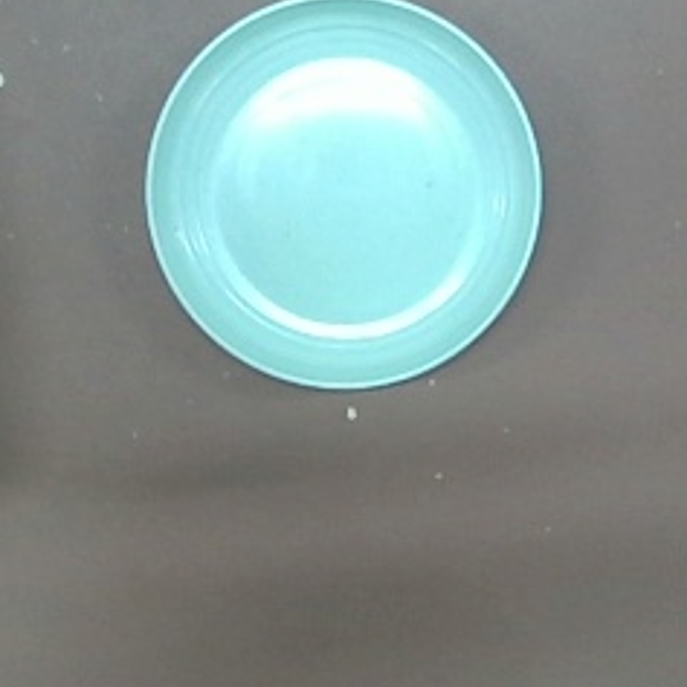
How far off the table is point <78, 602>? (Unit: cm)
About 0.0 cm
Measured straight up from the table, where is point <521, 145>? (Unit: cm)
About 2.1 cm
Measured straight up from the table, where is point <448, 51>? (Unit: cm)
About 1.8 cm
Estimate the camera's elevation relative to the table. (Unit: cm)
About 59.1 cm
